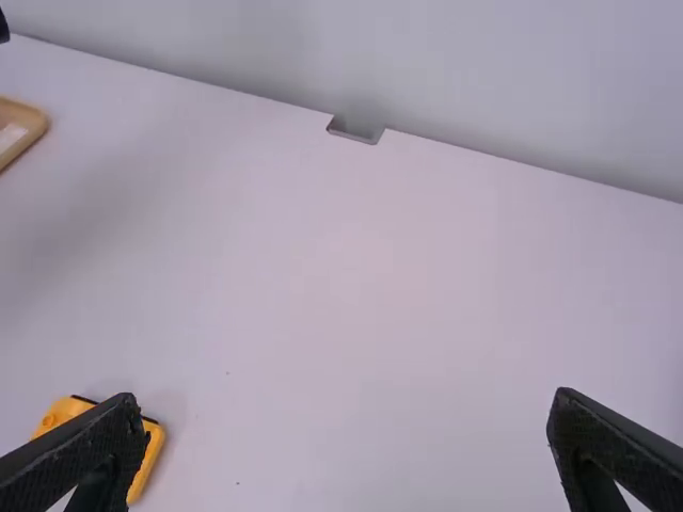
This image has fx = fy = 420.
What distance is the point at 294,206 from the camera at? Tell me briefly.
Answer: It's about 43.5 centimeters away.
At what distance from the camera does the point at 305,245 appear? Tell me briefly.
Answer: 40.8 centimeters.
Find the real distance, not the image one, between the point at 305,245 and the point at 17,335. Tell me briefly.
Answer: roughly 27.4 centimeters
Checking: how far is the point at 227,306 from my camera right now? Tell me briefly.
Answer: The camera is 37.9 centimeters from the point at 227,306.
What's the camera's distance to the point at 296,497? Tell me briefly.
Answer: Maybe 29.6 centimeters.
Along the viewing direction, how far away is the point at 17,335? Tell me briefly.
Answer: Approximately 37.5 centimeters.
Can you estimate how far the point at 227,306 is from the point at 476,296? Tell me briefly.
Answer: Roughly 22.2 centimeters in a straight line.
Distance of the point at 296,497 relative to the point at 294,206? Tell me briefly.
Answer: Looks like 26.5 centimeters.
